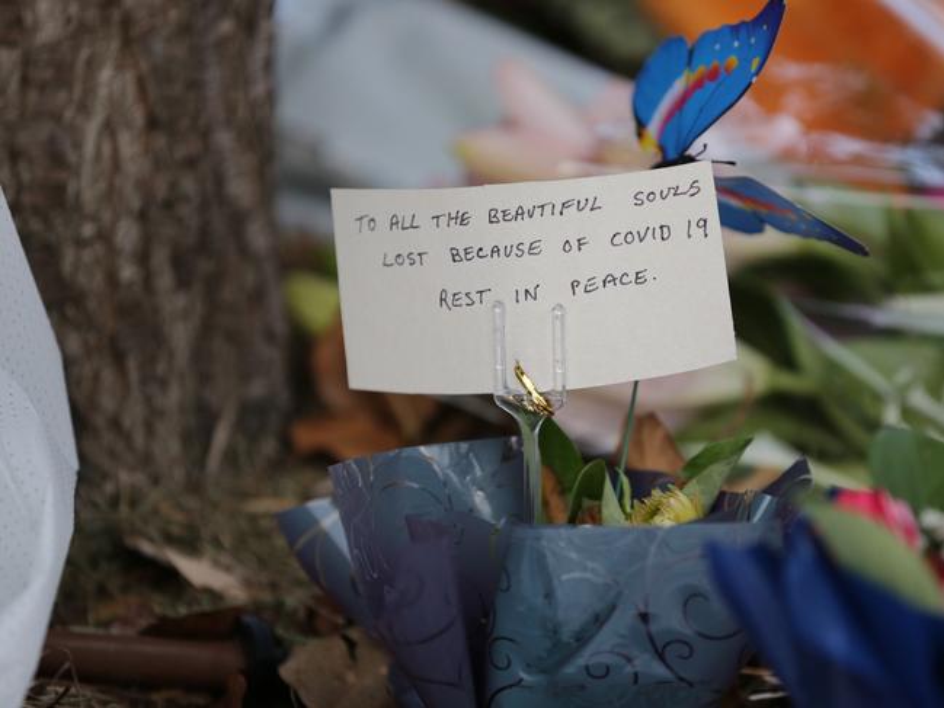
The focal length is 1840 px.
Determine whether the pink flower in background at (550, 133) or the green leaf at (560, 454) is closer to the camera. The green leaf.
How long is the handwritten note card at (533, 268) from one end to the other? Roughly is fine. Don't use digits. Four inches.
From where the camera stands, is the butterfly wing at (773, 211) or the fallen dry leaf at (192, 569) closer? The butterfly wing.
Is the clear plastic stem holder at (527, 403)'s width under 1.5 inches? Yep.
